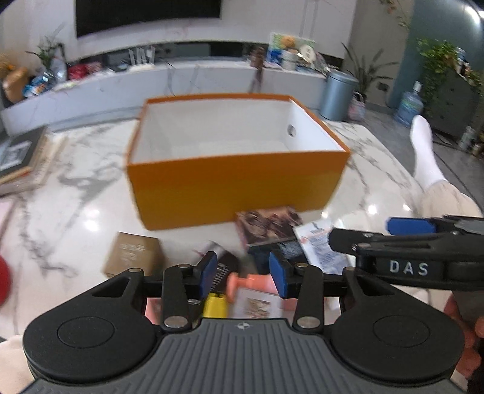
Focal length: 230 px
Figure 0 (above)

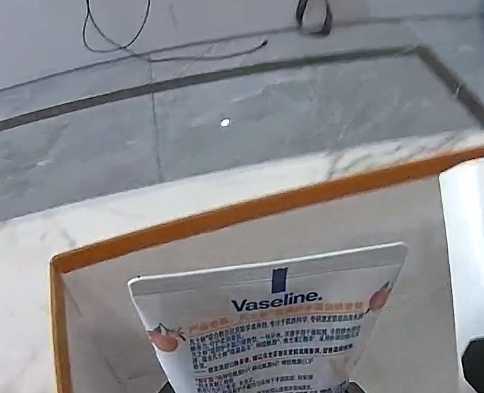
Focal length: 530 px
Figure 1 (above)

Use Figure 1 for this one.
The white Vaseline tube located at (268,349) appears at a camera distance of 3.9in.
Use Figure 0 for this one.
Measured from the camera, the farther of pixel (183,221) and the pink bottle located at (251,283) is pixel (183,221).
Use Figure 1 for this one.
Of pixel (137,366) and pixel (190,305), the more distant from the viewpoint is pixel (137,366).
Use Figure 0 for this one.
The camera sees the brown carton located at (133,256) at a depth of 8.8in.
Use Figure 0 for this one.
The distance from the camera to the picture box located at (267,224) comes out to 11.8in.
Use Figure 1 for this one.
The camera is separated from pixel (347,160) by 16.8in.
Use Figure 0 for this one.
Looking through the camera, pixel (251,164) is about 10.1in away.
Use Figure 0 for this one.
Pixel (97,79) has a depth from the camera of 50.5in.
